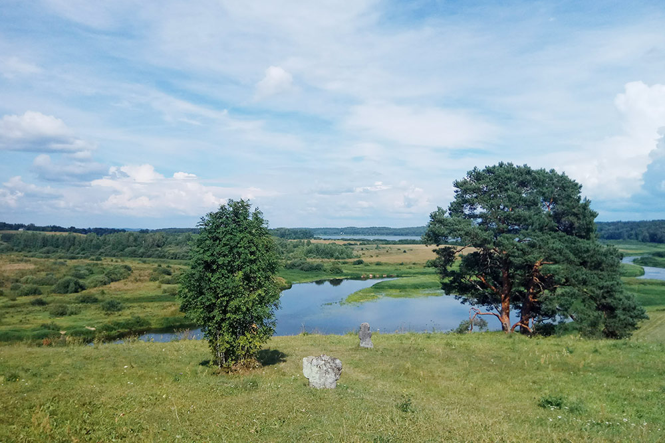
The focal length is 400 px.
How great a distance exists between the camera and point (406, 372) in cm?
1680

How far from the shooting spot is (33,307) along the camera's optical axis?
48500mm

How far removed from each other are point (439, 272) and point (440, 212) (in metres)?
4.57

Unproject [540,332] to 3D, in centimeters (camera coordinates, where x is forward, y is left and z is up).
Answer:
(2772, -1444, -772)

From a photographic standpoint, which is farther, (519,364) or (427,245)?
(427,245)

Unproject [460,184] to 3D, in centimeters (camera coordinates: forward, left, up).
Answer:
(2858, -917, 267)

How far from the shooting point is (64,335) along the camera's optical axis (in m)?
34.2

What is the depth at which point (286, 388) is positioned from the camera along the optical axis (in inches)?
517

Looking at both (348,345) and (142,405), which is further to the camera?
(348,345)

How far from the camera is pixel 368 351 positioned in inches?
821

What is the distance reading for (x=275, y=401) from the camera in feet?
36.9

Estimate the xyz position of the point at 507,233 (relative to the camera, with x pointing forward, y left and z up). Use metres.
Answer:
(26.27, -11.49, -0.79)

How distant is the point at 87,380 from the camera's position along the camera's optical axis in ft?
46.6

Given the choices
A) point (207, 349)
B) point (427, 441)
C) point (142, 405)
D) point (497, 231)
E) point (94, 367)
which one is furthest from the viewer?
point (497, 231)

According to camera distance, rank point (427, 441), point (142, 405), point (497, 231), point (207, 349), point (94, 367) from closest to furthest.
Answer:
point (427, 441), point (142, 405), point (94, 367), point (207, 349), point (497, 231)

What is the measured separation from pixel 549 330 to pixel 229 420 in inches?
984

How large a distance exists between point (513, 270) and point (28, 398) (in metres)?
25.5

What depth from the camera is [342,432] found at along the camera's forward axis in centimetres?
849

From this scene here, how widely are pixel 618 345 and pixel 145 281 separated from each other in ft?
238

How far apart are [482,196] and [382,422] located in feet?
70.9

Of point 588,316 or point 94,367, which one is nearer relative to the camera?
point 94,367

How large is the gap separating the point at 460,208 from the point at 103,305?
44966mm

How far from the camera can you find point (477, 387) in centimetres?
1460
